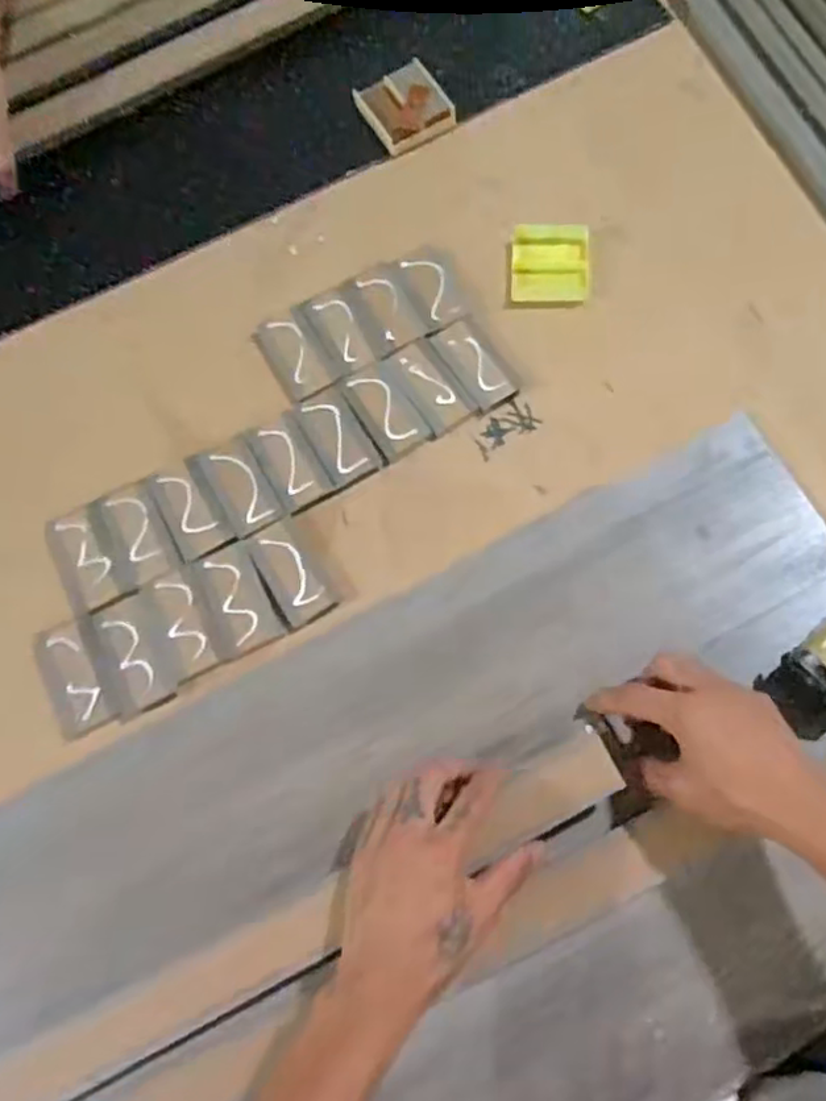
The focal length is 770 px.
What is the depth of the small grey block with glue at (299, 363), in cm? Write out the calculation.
Endpoints: (270, 319), (313, 395)
Actual size: about 7.1 cm
Size in the image = sqrt((313 - 270)^2 + (395 - 319)^2) = 87 px
Distance = focal length * actual size / size in the image = 770 * 7.1 / 87 = 62.8 cm
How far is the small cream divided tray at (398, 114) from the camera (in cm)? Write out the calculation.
Endpoints: (369, 127), (443, 89)
Actual size: about 7.4 cm
Size in the image = sqrt((443 - 369)^2 + (127 - 89)^2) = 83 px
Distance = focal length * actual size / size in the image = 770 * 7.4 / 83 = 68.7 cm
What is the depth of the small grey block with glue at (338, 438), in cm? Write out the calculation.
Endpoints: (313, 396), (361, 478)
Actual size: about 7.4 cm
Size in the image = sqrt((361 - 313)^2 + (478 - 396)^2) = 95 px
Distance = focal length * actual size / size in the image = 770 * 7.4 / 95 = 60.0 cm
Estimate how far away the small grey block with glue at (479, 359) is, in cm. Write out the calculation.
Endpoints: (448, 326), (502, 403)
Actual size: about 7.5 cm
Size in the image = sqrt((502 - 448)^2 + (403 - 326)^2) = 94 px
Distance = focal length * actual size / size in the image = 770 * 7.5 / 94 = 61.4 cm
